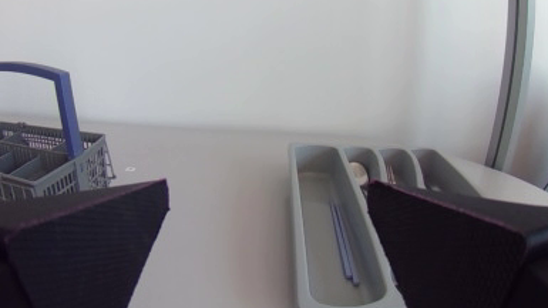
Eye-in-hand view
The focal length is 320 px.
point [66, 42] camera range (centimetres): 72.2
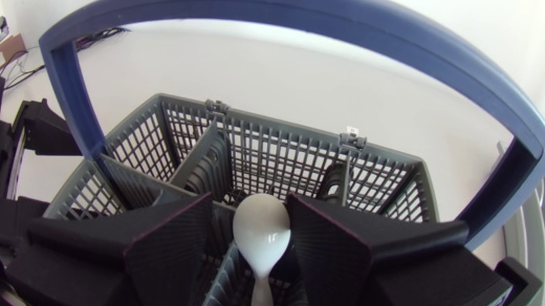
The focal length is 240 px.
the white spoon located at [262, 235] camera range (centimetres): 12.6
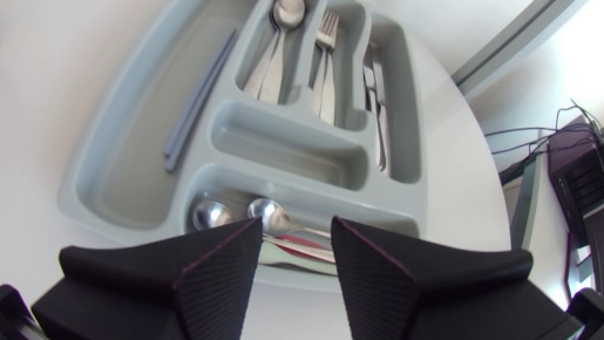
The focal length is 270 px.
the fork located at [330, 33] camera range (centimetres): 31.7
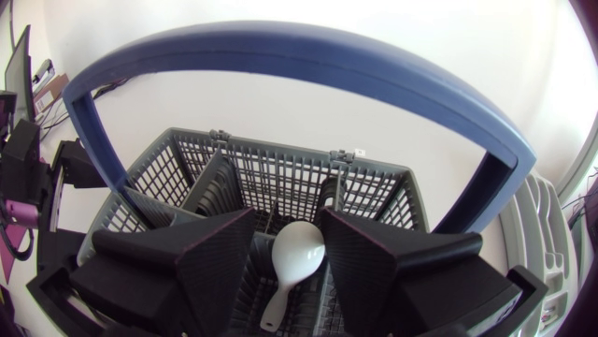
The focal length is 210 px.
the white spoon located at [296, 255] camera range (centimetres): 12.3
